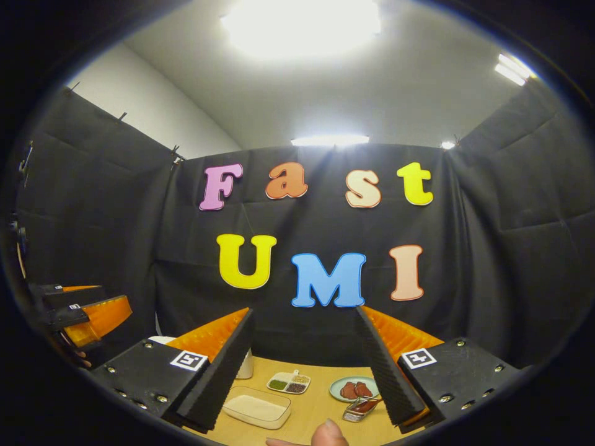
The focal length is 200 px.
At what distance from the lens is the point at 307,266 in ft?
2.96

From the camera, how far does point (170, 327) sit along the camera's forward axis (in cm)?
83.1

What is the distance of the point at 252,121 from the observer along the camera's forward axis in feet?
8.25

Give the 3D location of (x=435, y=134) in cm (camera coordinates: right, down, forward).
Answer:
(206.2, -154.6, 218.4)

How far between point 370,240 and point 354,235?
8.2 centimetres

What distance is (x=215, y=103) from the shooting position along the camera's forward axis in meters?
2.07

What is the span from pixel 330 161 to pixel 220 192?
64.4cm

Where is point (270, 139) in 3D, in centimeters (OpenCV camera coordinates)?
(-44.9, -154.7, 298.8)

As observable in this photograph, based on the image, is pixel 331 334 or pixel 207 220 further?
pixel 207 220

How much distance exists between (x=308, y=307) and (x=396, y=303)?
422 mm

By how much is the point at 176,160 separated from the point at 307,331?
153.3 centimetres

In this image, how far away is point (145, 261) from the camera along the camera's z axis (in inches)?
35.02

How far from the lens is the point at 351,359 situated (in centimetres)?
73.9

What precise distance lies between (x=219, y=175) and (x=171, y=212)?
392 millimetres

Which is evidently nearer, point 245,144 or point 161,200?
point 161,200

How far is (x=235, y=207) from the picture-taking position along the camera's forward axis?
40.74 inches

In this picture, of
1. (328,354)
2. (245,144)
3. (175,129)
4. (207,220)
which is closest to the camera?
(328,354)

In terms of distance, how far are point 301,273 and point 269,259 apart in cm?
16.7

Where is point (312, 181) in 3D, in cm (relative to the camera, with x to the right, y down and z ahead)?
(7.5, -24.7, 101.4)

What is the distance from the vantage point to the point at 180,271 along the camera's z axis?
94.1cm

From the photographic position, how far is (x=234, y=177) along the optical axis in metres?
1.08

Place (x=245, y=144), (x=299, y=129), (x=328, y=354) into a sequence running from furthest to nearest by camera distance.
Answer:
(x=245, y=144) → (x=299, y=129) → (x=328, y=354)

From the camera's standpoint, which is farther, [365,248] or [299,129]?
[299,129]
